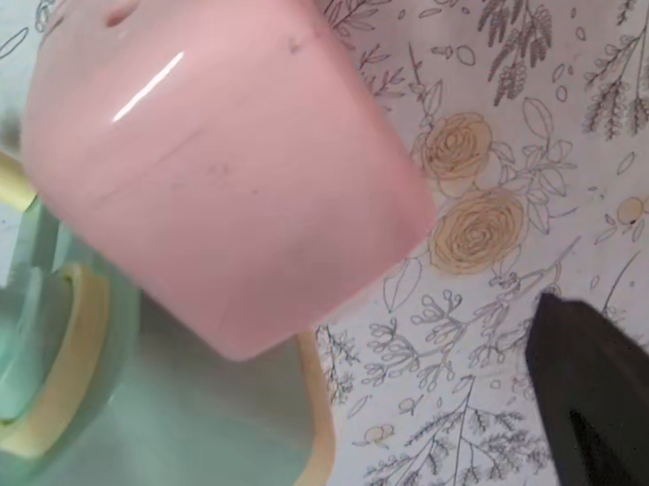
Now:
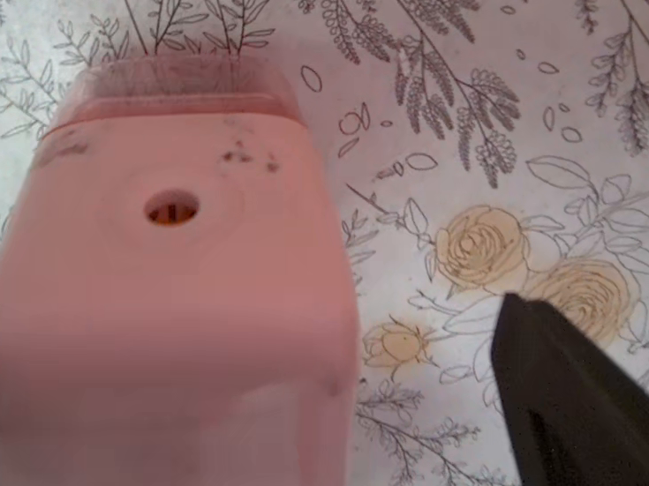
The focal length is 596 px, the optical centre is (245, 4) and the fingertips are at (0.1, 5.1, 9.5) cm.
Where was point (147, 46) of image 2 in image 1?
out of view
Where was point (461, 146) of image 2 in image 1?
[496, 60]
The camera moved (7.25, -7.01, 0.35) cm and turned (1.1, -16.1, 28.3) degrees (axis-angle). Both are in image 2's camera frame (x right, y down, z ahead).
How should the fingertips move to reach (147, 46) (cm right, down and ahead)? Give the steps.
Match in image 1: out of view, so can't triangulate
Depth ≈ 14.7 cm
Right of the camera = (x - centre x) × depth / focal length = (147 - 245) × 14.7 / 596 = -2.4 cm
Down from the camera = (y - centre y) × depth / focal length = (46 - 4) × 14.7 / 596 = 1.0 cm
From the fingertips = (right, down, depth) - fingertips = (-2.4, 1.0, 14.7) - (0.1, 5.1, 9.5) = (-2.5, -4.1, 5.2) cm
Between the fingers? no
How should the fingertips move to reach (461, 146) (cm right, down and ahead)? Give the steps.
Match in image 1: (496, 60)
Lens distortion: small
Without the rotation = (496, 60) rotated by (-1.1, 16.1, -28.3) degrees = (718, -112)
Parallax in y = -112 - 146 = -258 px
Pixels from centre = -112 - 4 = -116 px
Depth = (focal length × move down - pixels from centre × move ahead) / parallax = (596 × (-7.01) - (-116) × 0.35) / (-258) = (-4177.96 - (-40.6)) / (-258) = -4137.36 / (-258) = 16.0 cm
Right of the camera ≈ 5.8 cm
Down from the camera ≈ 3.6 cm
From the fingertips = (right, down, depth) - fingertips = (5.8, 3.6, 16.0) - (0.1, 5.1, 9.5) = (5.7, -1.5, 6.5) cm
Between the fingers? no
